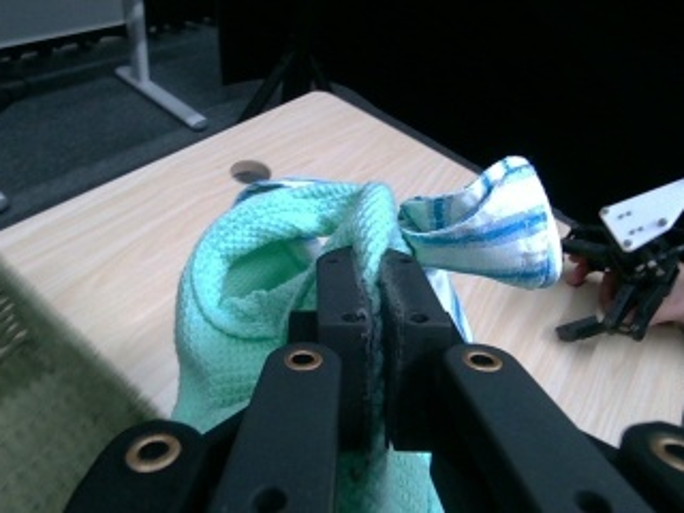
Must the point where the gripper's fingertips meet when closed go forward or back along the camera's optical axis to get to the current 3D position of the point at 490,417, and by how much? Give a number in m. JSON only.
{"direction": "back", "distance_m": 0.053}

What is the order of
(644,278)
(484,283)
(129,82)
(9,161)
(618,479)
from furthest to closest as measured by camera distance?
(129,82)
(9,161)
(484,283)
(644,278)
(618,479)

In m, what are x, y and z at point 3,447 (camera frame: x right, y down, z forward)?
(-0.226, 0.128, 0.296)

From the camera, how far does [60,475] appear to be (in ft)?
0.961

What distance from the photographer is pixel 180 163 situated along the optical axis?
548 millimetres

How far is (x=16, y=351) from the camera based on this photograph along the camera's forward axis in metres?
0.341

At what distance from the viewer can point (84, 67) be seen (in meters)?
1.864

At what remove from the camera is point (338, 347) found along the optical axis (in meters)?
0.079

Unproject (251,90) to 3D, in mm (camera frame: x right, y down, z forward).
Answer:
(-404, -736, 2033)

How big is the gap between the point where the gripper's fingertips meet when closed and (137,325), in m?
0.333

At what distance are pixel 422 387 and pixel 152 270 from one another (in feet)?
1.314

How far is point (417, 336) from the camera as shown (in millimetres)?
78

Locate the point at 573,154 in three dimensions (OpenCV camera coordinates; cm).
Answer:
(58.0, -25.5, 118.1)

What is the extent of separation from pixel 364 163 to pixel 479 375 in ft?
1.901

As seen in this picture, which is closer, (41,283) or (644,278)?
(41,283)

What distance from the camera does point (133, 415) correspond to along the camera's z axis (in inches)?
9.52

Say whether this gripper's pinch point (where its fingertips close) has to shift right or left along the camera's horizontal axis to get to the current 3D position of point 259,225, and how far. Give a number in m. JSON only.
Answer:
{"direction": "left", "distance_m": 0.032}

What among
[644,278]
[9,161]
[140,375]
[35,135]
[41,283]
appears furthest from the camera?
[35,135]

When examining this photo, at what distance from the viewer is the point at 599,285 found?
561 millimetres

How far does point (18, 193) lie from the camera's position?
1.324 m

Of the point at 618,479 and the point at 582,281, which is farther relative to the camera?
the point at 582,281

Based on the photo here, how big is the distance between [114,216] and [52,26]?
1.467 m

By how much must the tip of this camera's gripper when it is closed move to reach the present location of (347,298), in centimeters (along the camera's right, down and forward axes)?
(-0.4, 0.1, -2.7)

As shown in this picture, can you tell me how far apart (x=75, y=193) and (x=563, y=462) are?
1.581 meters

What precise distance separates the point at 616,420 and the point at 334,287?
450 mm

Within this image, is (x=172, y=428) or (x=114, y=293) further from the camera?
(x=114, y=293)

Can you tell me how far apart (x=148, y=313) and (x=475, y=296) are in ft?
1.084
